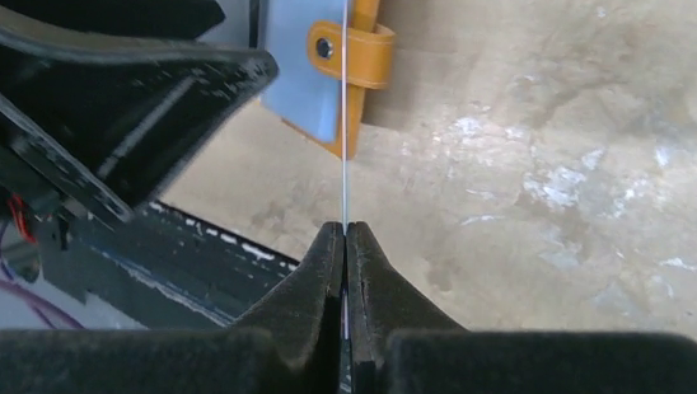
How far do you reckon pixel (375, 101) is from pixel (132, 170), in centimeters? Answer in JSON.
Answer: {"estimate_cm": 11.8}
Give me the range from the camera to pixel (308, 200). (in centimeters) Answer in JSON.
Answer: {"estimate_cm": 31.1}
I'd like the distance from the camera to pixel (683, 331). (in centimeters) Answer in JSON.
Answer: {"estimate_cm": 22.0}
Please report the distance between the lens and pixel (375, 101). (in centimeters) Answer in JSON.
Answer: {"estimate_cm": 26.6}
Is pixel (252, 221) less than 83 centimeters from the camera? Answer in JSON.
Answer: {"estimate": true}
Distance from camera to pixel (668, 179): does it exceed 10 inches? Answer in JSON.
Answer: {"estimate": false}
